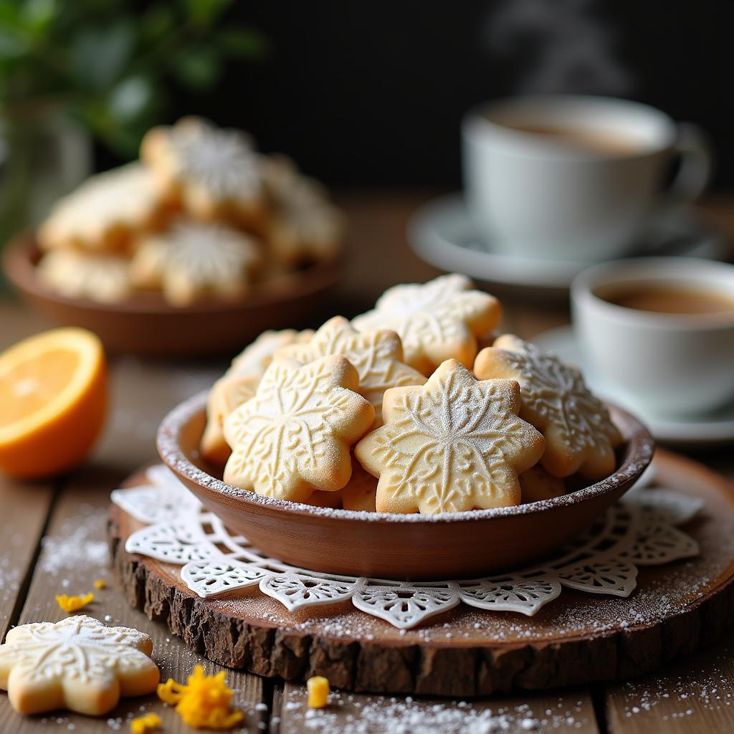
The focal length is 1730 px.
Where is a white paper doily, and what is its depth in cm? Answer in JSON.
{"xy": [406, 601], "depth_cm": 54.9}
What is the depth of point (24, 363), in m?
0.702
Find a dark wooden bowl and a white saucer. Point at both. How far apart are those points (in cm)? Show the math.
Dark wooden bowl: at (400, 532), depth ~ 53.6 cm
White saucer: at (487, 266), depth ~ 88.6 cm
Gap in the image plane ~ 11.5 cm
Depth gap = 88.6 - 53.6 = 35.0 cm
Distance = sqrt(gap in the image plane**2 + depth gap**2) = sqrt(11.5**2 + 35.0**2) = 36.8 cm
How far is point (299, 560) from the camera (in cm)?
56.9
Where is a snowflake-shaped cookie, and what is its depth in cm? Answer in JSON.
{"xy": [450, 445], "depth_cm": 55.2}
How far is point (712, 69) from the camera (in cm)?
113.2
